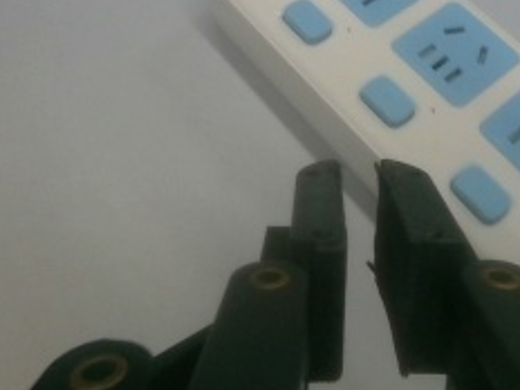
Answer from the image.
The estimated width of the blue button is 1.2 cm.
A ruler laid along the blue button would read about 1.9 cm.
